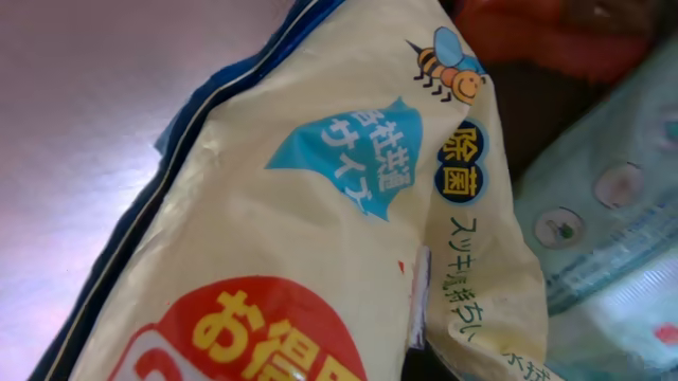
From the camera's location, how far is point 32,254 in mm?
119

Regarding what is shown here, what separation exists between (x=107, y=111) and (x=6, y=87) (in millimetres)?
26

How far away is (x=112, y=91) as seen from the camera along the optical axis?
3.81 inches

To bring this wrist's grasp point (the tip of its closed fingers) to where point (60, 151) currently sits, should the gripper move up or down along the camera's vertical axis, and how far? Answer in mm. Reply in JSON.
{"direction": "up", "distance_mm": 46}

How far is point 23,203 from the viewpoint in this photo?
11.0 cm

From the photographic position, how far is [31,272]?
0.400ft

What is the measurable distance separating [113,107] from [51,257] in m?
0.064

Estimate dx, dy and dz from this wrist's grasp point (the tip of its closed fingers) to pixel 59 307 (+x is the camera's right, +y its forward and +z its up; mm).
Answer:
(-107, 34, -11)

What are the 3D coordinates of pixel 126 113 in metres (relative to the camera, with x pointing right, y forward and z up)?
(-0.063, 0.100, 0.023)

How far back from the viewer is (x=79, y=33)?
0.090 meters

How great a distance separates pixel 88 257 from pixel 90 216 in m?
0.018

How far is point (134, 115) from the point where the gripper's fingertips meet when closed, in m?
0.082

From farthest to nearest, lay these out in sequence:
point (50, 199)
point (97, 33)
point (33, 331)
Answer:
point (33, 331) → point (50, 199) → point (97, 33)

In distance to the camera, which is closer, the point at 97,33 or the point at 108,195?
the point at 97,33

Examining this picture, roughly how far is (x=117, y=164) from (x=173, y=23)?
4.7cm

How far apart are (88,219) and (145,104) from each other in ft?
0.157

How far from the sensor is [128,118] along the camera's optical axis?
101mm

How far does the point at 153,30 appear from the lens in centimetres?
9.1

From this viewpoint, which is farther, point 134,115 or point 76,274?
point 76,274

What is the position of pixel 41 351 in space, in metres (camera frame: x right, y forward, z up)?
(-0.122, 0.138, -0.065)

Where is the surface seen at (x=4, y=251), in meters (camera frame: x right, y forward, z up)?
(-0.116, 0.117, -0.021)

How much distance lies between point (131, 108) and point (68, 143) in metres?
0.023

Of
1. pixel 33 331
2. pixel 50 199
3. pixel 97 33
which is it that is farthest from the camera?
pixel 33 331

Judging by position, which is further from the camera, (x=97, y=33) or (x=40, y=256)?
(x=40, y=256)

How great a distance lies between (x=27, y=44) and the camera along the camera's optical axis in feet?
0.297

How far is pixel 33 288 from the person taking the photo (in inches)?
4.92
